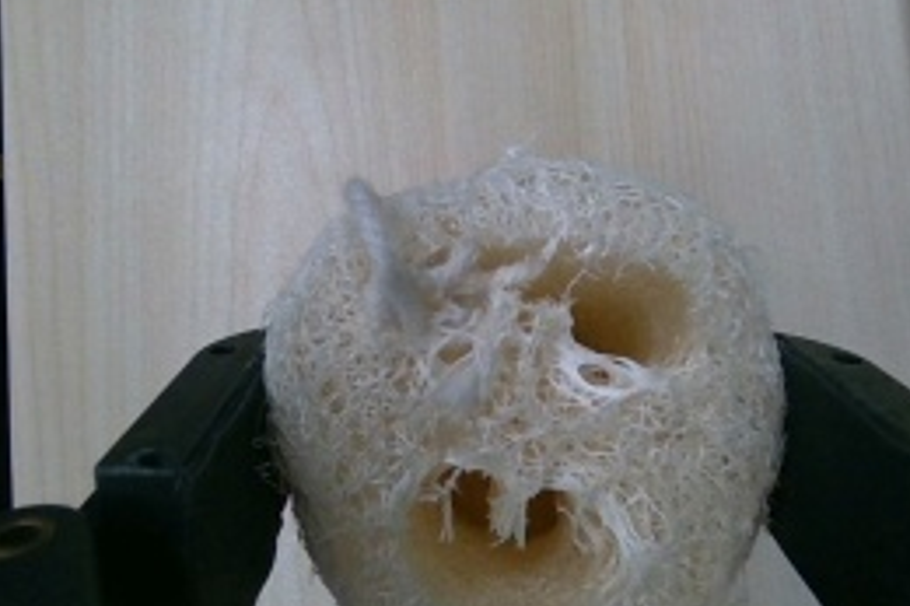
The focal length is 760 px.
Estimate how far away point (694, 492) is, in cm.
8.5
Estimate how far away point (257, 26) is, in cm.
17.8
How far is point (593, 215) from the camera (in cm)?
6.9
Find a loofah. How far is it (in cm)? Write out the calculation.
Location: (526, 380)
Opposite edges: (284, 466), (777, 380)
Size in pixels = √((777 − 284)² + (466 − 380)²) = 500 px
Actual size ≈ 5.0 cm
Distance from the camera = focal length × actual size / size in pixels = 760 × 5.0 / 500 = 7.6 cm
